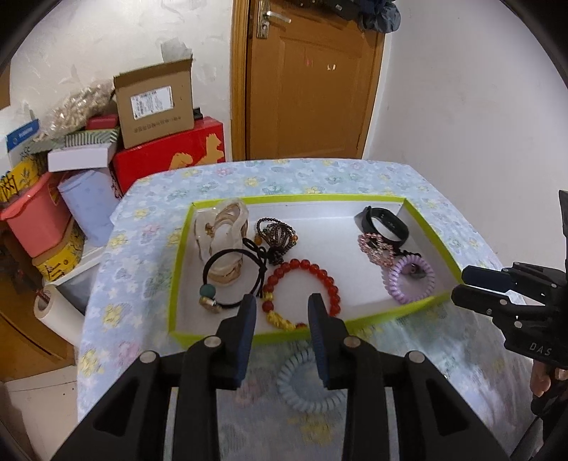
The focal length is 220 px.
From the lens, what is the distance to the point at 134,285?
18.2 cm

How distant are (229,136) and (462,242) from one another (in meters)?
0.911

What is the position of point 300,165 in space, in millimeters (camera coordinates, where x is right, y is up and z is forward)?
(35, 139, 372)

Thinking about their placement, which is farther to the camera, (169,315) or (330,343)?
(169,315)

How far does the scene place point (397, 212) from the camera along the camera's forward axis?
0.279m

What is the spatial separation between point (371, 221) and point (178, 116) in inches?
25.62

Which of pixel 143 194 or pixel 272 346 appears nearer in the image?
pixel 272 346

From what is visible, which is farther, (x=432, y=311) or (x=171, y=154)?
(x=171, y=154)

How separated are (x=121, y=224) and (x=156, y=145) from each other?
45.2 cm

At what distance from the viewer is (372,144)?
1337mm

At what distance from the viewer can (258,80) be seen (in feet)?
2.299

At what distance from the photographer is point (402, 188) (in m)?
0.352

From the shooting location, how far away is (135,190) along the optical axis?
0.300 m

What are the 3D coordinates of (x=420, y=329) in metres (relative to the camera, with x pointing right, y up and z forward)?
(0.134, -0.082, 0.166)

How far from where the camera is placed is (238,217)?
0.206m

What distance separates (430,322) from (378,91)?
1.431m

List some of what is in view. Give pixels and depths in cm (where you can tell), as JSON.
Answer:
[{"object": "red bead bracelet", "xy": [320, 273]}, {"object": "brown door", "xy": [309, 81], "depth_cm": 80.5}, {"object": "purple spiral hair tie", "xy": [412, 280]}, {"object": "tape roll", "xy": [53, 309]}, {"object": "pink bin", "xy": [36, 220]}, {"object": "black band", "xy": [383, 221]}]

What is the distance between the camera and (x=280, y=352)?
0.501 ft
